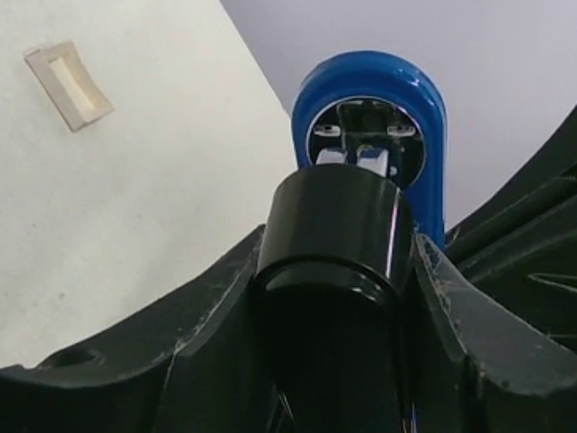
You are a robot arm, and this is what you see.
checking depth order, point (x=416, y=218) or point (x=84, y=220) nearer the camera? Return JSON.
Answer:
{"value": "point (x=416, y=218)"}
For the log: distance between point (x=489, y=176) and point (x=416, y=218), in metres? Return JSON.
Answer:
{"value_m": 0.589}
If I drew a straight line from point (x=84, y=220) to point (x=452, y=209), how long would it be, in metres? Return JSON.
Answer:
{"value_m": 0.471}
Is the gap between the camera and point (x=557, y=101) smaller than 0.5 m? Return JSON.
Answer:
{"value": false}
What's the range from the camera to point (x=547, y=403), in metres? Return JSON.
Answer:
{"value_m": 0.041}
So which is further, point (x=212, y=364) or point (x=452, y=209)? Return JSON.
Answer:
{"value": "point (x=452, y=209)"}
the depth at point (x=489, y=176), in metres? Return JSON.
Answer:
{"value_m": 0.706}
